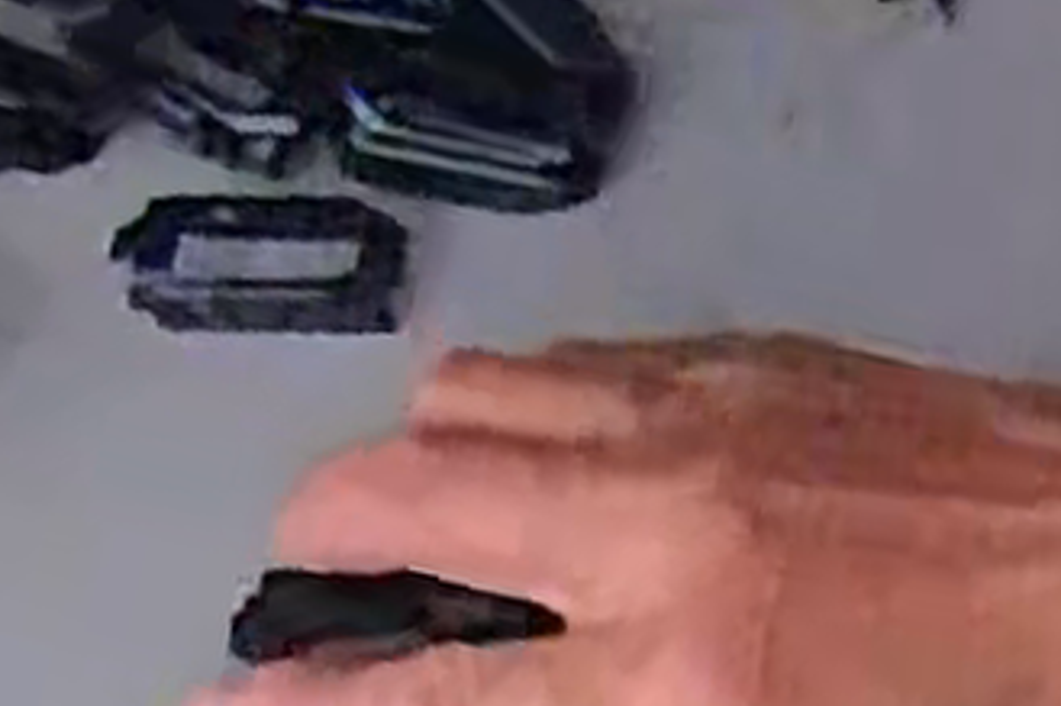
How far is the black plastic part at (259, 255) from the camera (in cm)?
41.1
